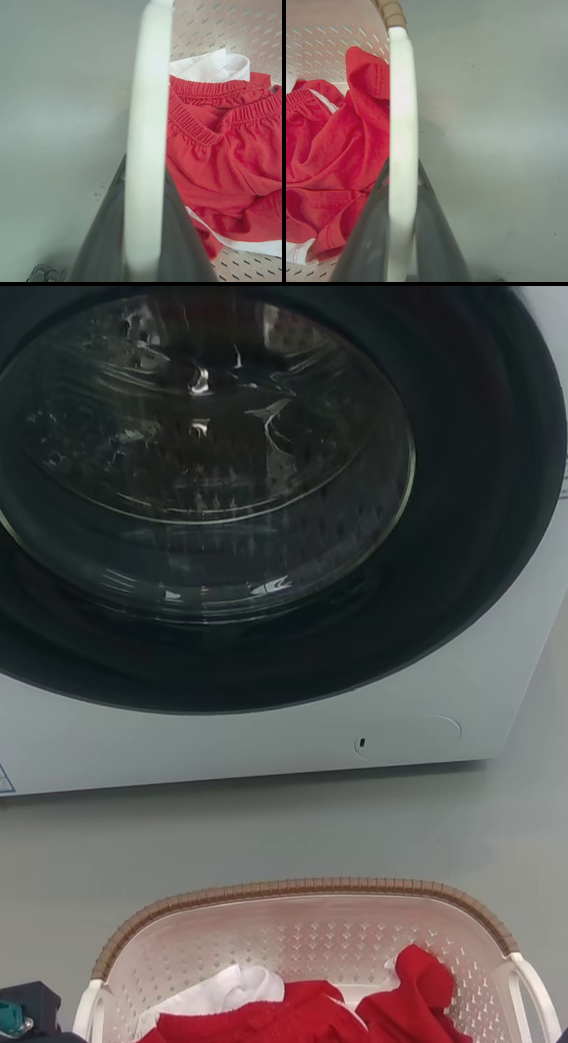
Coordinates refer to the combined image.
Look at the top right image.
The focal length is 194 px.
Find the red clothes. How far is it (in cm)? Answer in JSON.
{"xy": [297, 149], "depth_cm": 17.7}
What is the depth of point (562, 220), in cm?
19.5
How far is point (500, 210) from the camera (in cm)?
20.9
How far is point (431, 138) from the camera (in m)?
0.23
